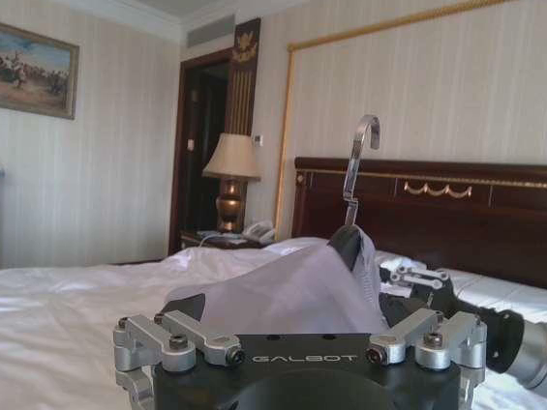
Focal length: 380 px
Camera distance of the spot at [330, 194]?
1: 2.5 m
2: 8.3 m
3: 4.5 m
4: 15.2 m
-> 1
Camera distance of the spot at [9, 289]?
1: 0.7 m
2: 1.2 m
-> 2
Camera distance of the spot at [180, 67]?
1: 3.9 m
2: 2.0 m
-> 1
Camera distance of the spot at [414, 91]?
1: 2.1 m
2: 1.2 m
-> 1
Camera distance of the spot at [66, 239]?
1: 3.4 m
2: 1.6 m
3: 6.9 m
4: 14.3 m
-> 1
Camera distance of the spot at [61, 93]?
1: 3.2 m
2: 0.7 m
3: 0.4 m
4: 1.5 m
-> 1
What is the Euclidean distance between the spot at [180, 67] and the spot at [66, 239]?
1: 1.1 m
2: 2.0 m
-> 2
